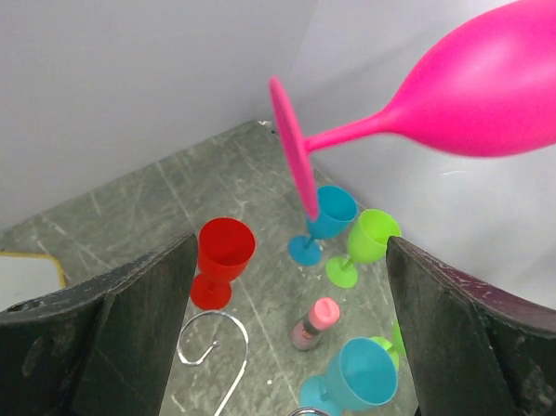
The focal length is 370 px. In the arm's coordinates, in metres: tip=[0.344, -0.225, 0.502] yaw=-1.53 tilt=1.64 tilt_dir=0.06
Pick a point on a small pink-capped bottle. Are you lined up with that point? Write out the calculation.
Small pink-capped bottle: at (323, 316)
Going straight down, the gripper lands: below the picture
Gap right in the picture ≈ 0.165 m
Gap up in the picture ≈ 0.159 m
Picture right, in the arm's axes = (cos(yaw), sin(yaw)) = (cos(-1.53), sin(-1.53)) = (0.041, -0.999)
Picture up, in the arm's axes = (-sin(yaw), cos(yaw)) = (0.999, 0.041)
Move = gap right × picture right + gap up × picture up = 0.165 × (0.041, -0.999) + 0.159 × (0.999, 0.041) = (0.166, -0.158) m
Goal = tip + move = (0.344, -0.225) + (0.166, -0.158) = (0.510, -0.383) m
Distance to move = √(0.166² + (-0.158)²) = 0.229 m
Lined up (within 0.02 m)? 0.229 ≥ 0.02, so no
